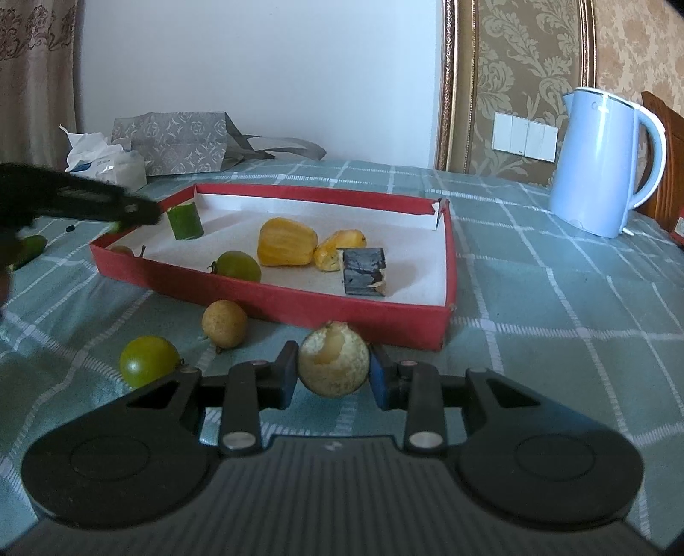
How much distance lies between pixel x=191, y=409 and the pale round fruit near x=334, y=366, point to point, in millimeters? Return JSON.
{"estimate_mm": 57}

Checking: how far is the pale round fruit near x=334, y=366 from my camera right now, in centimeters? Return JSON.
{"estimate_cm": 11.4}

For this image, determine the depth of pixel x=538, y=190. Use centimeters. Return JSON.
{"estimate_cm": 53.4}

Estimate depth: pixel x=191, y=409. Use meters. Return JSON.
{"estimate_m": 0.069}

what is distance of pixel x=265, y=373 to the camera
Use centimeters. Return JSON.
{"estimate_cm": 9.2}

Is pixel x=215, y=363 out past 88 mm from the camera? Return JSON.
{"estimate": true}

